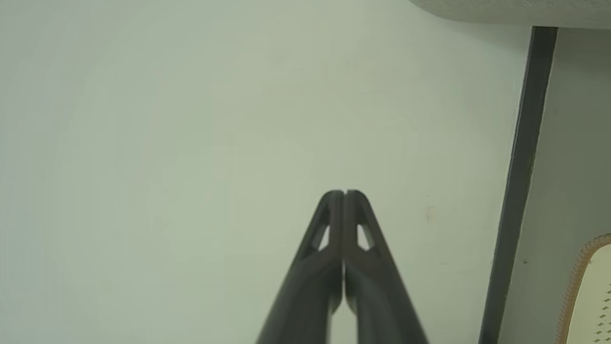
Input: Camera distance of the point at x=77, y=0? (Unit: inches)
Output: 20.9 inches.
Input: Does the point at x=556, y=281 sit beyond the 57 inches mark from the camera?
Output: No.
Input: The point at x=606, y=46 is how far from the camera? (Unit: inches)
Output: 19.8 inches.
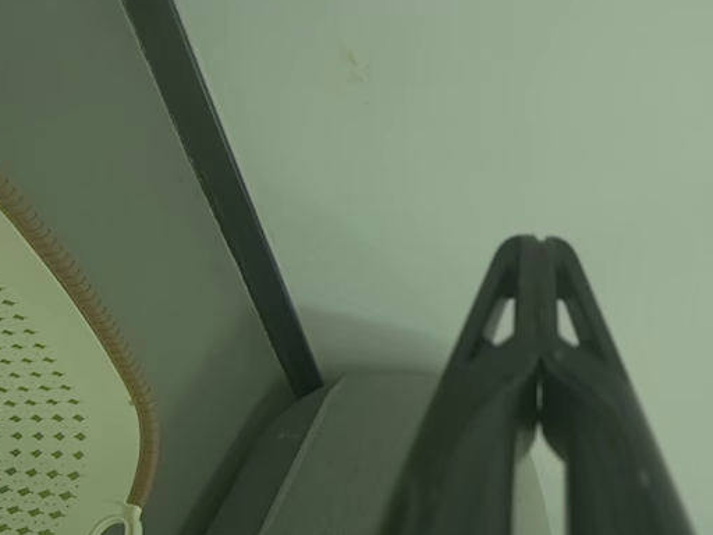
Input: Camera distance of the point at x=703, y=159? (Unit: inches)
Output: 22.3 inches.
Input: Does the point at x=255, y=10 sit beyond the 13 inches mark from the camera?
Output: Yes.
Input: The point at x=326, y=241 is how far from the camera? (Unit: inches)
Output: 31.5 inches.
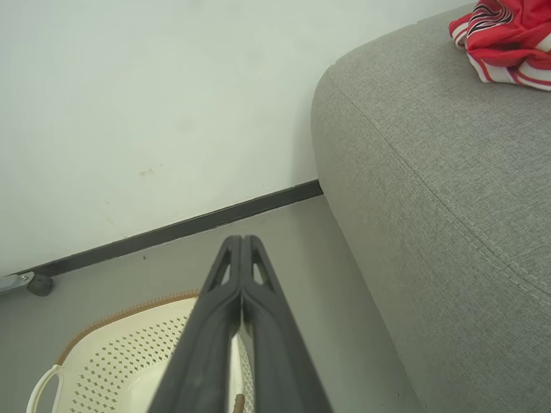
Input: Camera distance of the point at x=381, y=398? (Unit: inches)
Output: 17.2 inches.
Input: Does the point at x=54, y=351 sit beyond the 40 inches mark from the camera?
Output: No.
Input: The point at x=523, y=293 is how far from the camera? (Unit: inches)
Output: 7.3 inches.
